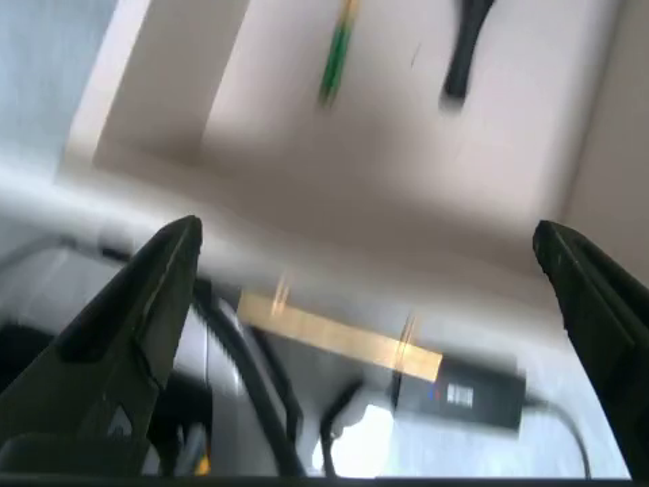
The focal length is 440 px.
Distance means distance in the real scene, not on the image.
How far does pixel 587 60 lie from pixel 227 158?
1.120 ft

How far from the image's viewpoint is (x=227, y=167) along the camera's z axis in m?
0.389

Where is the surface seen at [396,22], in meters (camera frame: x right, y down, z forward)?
(0.066, -0.201, 0.397)

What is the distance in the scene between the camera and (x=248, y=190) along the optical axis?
1.266 ft

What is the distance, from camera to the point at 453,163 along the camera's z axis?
38.8 cm

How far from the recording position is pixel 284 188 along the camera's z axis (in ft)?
1.270

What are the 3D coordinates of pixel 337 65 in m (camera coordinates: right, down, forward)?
(0.012, -0.158, 0.391)

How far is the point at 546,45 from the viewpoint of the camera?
397mm

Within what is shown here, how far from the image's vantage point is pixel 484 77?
15.52 inches

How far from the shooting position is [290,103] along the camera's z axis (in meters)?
0.391

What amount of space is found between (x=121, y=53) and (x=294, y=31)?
18.7 centimetres

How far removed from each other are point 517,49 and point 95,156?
1.184 feet

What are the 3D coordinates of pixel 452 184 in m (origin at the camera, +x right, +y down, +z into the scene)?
(0.113, -0.052, 0.387)

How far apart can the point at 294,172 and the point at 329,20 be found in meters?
0.142

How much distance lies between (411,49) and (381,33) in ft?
0.100

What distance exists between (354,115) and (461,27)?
0.410ft

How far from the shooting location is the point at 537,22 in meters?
0.398

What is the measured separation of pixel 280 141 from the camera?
38.9 centimetres
